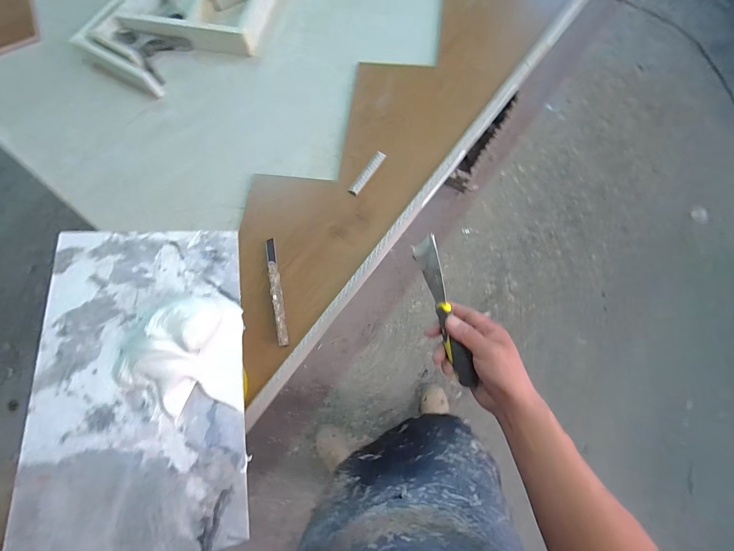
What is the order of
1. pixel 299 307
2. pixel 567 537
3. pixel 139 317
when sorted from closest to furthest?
pixel 139 317, pixel 567 537, pixel 299 307

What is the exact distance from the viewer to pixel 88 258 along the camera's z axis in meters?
0.287

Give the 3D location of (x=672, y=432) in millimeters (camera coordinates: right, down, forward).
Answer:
(1278, 658, 1301)

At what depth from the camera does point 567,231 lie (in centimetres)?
151.5

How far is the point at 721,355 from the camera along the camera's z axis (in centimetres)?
132.5

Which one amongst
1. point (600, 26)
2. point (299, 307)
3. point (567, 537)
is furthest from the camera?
point (600, 26)

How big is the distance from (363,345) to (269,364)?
90.2cm

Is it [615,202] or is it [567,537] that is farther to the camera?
[615,202]

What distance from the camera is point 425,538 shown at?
34.0 cm

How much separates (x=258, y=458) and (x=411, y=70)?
1418 mm

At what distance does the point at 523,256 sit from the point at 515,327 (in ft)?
1.143

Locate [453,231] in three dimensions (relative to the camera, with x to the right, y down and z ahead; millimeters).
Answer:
(410, -212, 1480)

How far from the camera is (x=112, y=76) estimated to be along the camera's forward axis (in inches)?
26.17

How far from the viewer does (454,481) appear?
53.7cm

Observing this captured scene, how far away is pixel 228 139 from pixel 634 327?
175.5cm

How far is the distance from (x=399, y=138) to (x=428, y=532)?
1.975ft

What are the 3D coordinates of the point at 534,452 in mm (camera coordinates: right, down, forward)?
(183, 192, 339)

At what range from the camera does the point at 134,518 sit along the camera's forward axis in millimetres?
232

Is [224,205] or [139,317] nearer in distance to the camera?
[139,317]

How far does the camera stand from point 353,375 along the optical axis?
4.467 feet

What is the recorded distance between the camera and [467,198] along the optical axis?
1529mm

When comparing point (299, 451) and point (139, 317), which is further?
point (299, 451)

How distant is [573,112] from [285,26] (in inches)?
64.56
